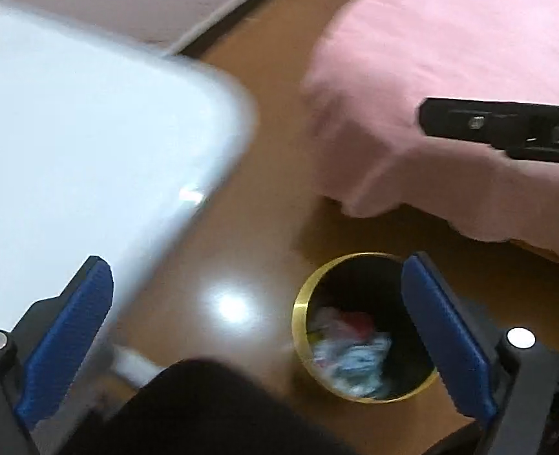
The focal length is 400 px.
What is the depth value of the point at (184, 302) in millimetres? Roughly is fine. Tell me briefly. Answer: Depth: 792 mm.
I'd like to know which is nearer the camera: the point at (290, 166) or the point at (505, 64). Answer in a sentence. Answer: The nearer one is the point at (505, 64).
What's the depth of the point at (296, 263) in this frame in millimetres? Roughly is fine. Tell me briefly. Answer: About 866 mm from the camera.
